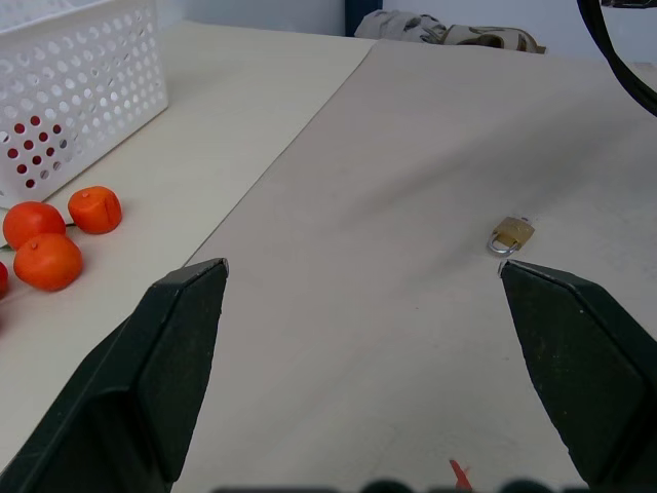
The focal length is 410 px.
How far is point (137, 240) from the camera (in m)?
0.310
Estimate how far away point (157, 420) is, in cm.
6.3
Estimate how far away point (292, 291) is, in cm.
26.7
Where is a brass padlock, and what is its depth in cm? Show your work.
Pixel: (514, 231)
Opposite edges: (498, 224), (521, 247)
Apparent size = sqrt((521 - 498)^2 + (247 - 224)^2) = 33 px
Physical size ≈ 2.4 cm
Depth = focal length * physical size / apparent size = 410 * 2.4 / 33 = 29.8 cm
